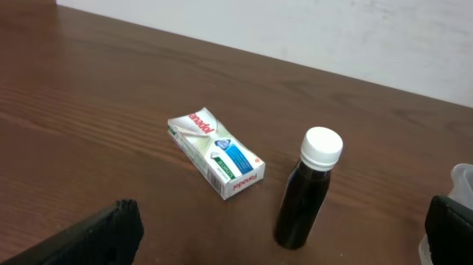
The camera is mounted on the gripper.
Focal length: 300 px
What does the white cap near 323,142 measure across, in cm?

2.9 centimetres

